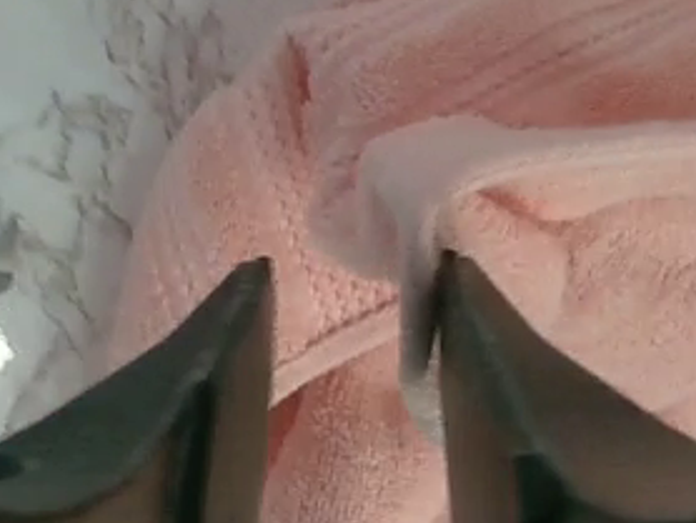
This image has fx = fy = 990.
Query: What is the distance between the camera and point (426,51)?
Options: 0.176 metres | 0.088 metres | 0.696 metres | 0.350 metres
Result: 0.176 metres
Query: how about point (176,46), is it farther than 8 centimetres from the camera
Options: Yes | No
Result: Yes
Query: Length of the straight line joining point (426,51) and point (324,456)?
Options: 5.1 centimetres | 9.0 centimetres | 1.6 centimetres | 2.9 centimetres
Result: 9.0 centimetres
